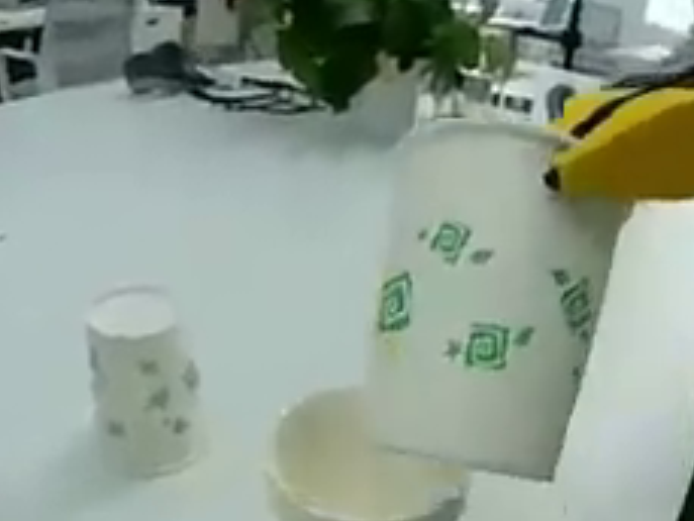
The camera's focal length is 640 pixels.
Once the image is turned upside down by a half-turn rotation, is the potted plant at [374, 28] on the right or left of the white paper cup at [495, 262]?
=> Right
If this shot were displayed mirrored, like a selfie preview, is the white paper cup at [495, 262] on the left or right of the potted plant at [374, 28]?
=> Left
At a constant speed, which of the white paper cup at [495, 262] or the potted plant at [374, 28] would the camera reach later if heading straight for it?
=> The potted plant
